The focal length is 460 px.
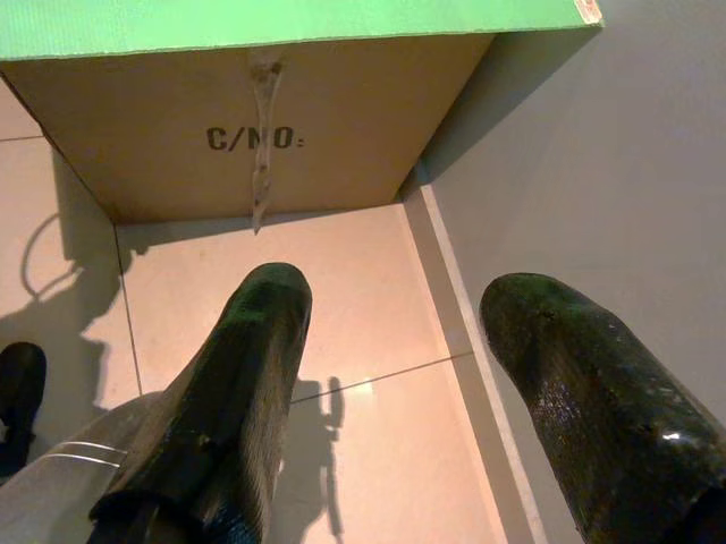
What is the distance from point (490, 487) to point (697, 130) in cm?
58.7

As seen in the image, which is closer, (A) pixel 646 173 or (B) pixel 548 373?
(B) pixel 548 373

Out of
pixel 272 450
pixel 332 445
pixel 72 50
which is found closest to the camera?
pixel 272 450

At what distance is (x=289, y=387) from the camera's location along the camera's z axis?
0.086 meters

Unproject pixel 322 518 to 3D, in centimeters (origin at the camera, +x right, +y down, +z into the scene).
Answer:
(-5.4, 36.6, 66.9)

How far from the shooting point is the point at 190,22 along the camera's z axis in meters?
0.314

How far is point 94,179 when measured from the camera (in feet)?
1.922

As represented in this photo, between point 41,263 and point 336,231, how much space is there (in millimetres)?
448

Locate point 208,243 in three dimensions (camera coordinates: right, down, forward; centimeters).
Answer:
(-24.5, -3.9, 74.3)

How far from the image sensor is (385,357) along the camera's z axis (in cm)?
75.2

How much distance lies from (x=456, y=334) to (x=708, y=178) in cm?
45.3

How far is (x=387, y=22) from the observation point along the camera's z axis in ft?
1.141

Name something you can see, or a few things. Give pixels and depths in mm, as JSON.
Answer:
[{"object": "cardboard box", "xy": [260, 125], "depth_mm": 531}]

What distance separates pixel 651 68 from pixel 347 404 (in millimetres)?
573

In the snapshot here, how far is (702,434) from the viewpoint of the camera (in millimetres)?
57

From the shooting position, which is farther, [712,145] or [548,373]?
[712,145]

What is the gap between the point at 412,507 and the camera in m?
0.692

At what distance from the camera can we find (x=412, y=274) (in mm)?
800
